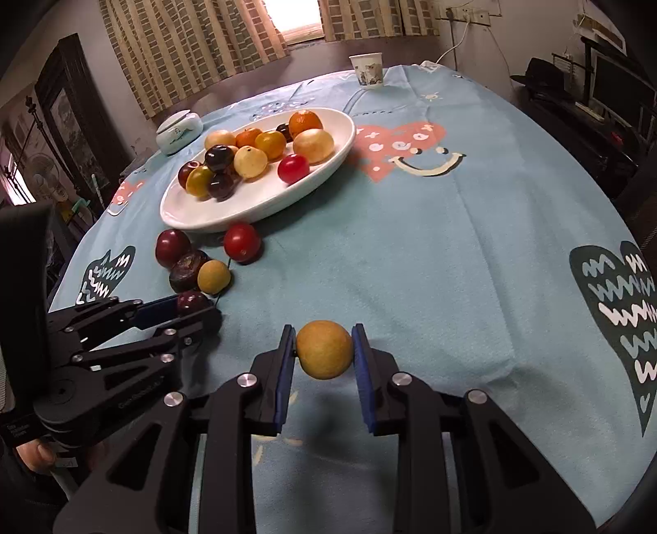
In this image, the depth of the spot at pixel (464, 294) is roughly 14 centimeters.
Relative to the camera, the spot at pixel (366, 401) sits at a depth of 8 centimeters.
The camera is separated from the spot at pixel (391, 180) by 22 centimeters.
Along the camera's viewing axis, the spot at pixel (393, 245) is 18 centimeters out.
In camera coordinates, the spot at pixel (234, 185) has a depth of 28 centimeters.
From the lens, the spot at pixel (406, 390) is about 7 centimeters away.
The segment joining the spot at pixel (406, 390) and the spot at pixel (217, 348) has a length of 14 centimeters.
In this image, the depth of the spot at pixel (217, 348) is roughly 16 centimeters.
